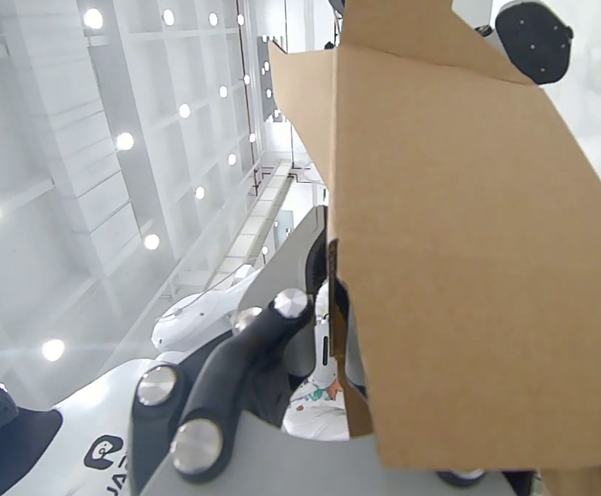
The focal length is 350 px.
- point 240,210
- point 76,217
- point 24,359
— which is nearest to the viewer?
point 24,359

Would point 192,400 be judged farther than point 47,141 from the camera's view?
No

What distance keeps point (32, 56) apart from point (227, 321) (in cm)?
492.8

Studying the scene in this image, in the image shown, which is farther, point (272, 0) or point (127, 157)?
point (272, 0)

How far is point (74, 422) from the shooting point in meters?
0.40

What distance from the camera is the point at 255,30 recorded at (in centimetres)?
684.6

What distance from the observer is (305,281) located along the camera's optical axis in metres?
0.10

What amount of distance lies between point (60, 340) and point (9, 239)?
50.52 inches

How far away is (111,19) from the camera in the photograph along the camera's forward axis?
14.559ft

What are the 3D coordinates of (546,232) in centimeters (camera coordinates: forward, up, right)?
(7.0, 0.3, 5.4)

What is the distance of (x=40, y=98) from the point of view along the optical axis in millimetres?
4019

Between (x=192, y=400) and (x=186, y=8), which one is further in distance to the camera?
(x=186, y=8)

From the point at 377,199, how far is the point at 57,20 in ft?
18.46

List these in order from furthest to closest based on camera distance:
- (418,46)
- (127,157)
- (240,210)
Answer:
(240,210) > (127,157) > (418,46)

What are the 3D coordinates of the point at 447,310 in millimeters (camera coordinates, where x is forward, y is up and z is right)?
(62, -12, 26)

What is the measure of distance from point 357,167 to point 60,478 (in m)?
0.42

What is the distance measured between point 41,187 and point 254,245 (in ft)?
11.16

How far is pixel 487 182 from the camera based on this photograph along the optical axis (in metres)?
0.08

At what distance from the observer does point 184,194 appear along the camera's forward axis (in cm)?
623.1

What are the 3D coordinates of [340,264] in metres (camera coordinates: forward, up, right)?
(0.068, -0.003, 0.007)

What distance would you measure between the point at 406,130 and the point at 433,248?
33 mm

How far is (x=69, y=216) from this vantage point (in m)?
4.61

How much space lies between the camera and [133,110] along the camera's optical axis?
488.7 centimetres
